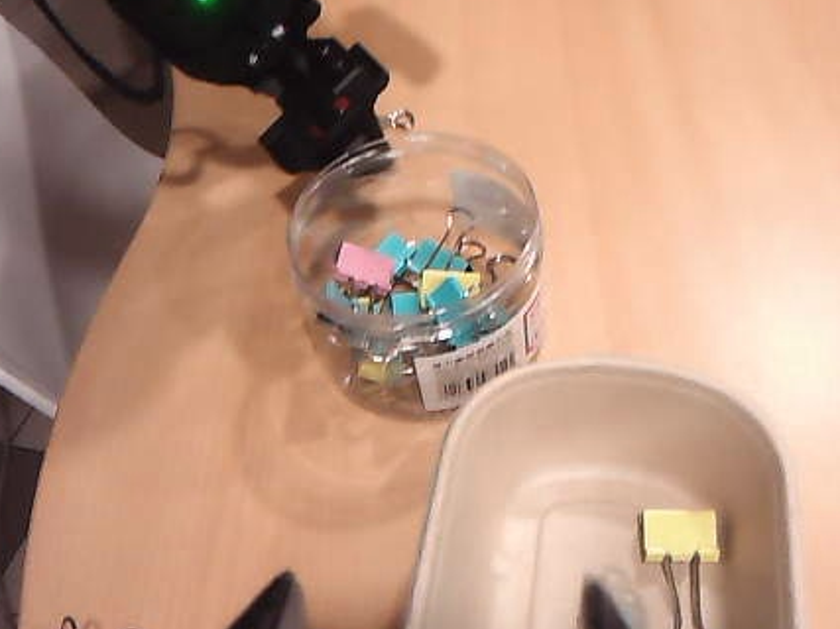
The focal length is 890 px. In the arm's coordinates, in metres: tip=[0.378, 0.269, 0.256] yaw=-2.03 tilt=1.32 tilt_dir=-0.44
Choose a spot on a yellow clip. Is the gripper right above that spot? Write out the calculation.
Yellow clip: pixel (681, 531)
Spot straight below the gripper: below the image
Error right in the image ≈ 0.050 m
Error up in the image ≈ 0.105 m
Image right, in the arm's axes = (cos(yaw), sin(yaw)) = (cos(-2.03), sin(-2.03)) = (-0.443, -0.896)
Image up, in the arm's axes = (-sin(yaw), cos(yaw)) = (0.896, -0.443)
Move = error right · image right + error up · image up = 0.050 · (-0.443, -0.896) + 0.105 · (0.896, -0.443) = (0.072, -0.091) m
Goal = tip + move = (0.378, 0.269) + (0.072, -0.091) = (0.450, 0.178) m
Distance to move = √(0.072² + (-0.091)²) = 0.116 m
Lined up (within 0.02 m)? 0.116 ≥ 0.02, so no
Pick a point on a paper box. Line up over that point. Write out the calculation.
Paper box: pixel (469, 468)
Spot straight below the gripper: below the image
Error right in the image ≈ -0.021 m
Error up in the image ≈ 0.112 m
Image right, in the arm's axes = (cos(yaw), sin(yaw)) = (cos(-2.03), sin(-2.03)) = (-0.443, -0.896)
Image up, in the arm's axes = (-sin(yaw), cos(yaw)) = (0.896, -0.443)
Move = error right · image right + error up · image up = -0.021 · (-0.443, -0.896) + 0.112 · (0.896, -0.443) = (0.110, -0.031) m
Goal = tip + move = (0.378, 0.269) + (0.110, -0.031) = (0.488, 0.238) m
Distance to move = √(0.110² + (-0.031)²) = 0.114 m
Already lined up (within 0.02 m)? 0.114 ≥ 0.02, so no
